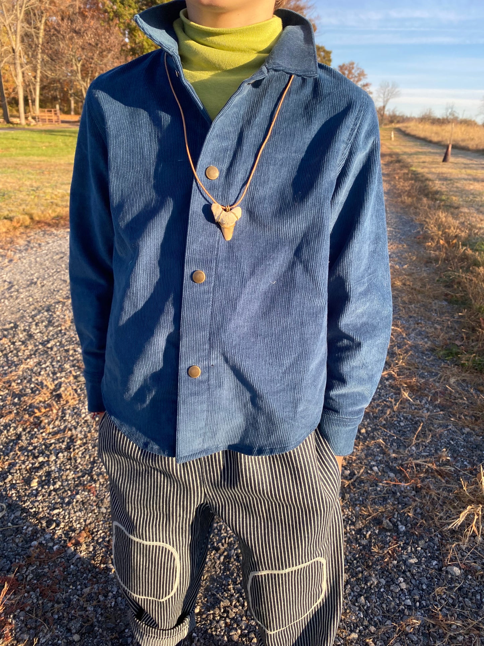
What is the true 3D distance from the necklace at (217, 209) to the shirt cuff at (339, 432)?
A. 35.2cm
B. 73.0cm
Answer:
A
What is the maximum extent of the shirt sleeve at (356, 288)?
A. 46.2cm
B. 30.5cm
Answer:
A
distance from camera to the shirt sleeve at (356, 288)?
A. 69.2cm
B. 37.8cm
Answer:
A
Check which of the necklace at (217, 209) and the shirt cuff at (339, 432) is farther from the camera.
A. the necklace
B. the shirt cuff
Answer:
B
